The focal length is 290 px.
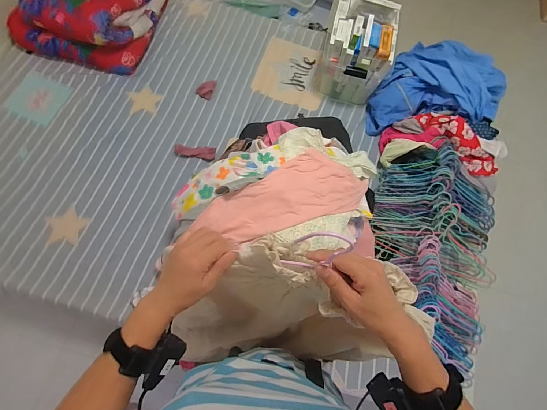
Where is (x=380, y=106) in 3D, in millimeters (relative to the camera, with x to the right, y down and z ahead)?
(462, -424, 1267)

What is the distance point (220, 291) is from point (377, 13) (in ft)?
3.736

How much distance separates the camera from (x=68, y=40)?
126.7 centimetres

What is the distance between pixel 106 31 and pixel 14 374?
149.3 centimetres

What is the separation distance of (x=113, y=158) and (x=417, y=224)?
48.30 inches

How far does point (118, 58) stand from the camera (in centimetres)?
129.3

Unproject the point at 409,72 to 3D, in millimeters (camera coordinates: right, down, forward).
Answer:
(563, -549, 1217)

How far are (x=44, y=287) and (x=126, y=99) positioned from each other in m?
0.817

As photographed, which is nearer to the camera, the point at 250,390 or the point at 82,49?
the point at 250,390

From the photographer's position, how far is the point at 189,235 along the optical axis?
443 millimetres

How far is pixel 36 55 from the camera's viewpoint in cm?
134.4

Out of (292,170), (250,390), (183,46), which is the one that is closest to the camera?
(250,390)

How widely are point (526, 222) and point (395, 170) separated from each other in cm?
106.6

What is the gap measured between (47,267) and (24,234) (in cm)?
16.2

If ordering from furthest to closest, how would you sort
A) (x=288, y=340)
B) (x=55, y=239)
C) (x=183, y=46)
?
1. (x=183, y=46)
2. (x=55, y=239)
3. (x=288, y=340)

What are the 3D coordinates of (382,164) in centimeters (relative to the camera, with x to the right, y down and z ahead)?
(45.4, -16.8, 122.3)

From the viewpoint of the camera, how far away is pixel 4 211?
3.580 ft

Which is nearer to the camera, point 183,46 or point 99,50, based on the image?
point 99,50

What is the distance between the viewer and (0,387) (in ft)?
4.124

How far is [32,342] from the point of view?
1.290 m

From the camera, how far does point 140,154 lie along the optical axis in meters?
1.208

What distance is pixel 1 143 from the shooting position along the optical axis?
119.8 centimetres

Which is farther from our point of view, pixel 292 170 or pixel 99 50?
pixel 99 50
